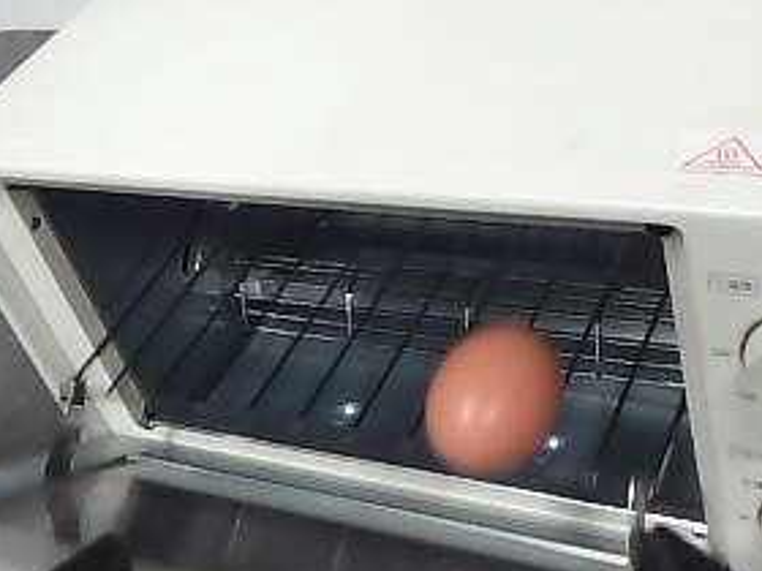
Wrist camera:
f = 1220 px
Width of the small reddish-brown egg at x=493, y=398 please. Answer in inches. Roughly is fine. 2 inches
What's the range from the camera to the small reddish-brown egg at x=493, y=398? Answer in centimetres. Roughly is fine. 44 centimetres
